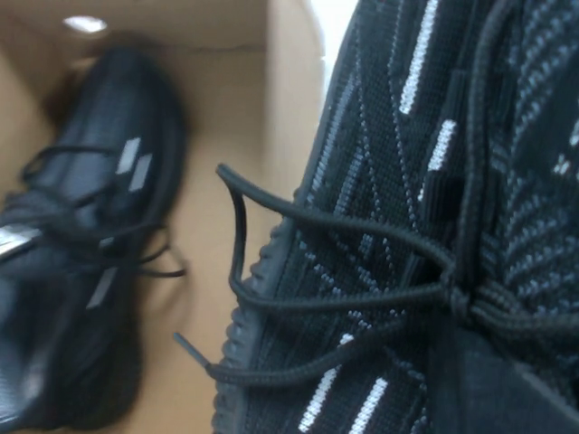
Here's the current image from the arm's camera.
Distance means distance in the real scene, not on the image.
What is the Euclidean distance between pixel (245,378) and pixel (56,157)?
27.9 centimetres.

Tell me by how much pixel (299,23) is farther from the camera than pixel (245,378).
19.6 centimetres.

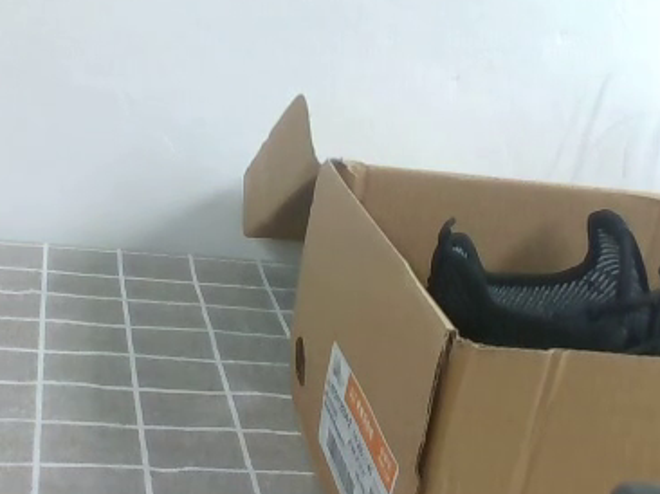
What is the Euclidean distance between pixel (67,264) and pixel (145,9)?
16.9 centimetres.

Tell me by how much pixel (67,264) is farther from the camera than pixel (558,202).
14.9 centimetres.

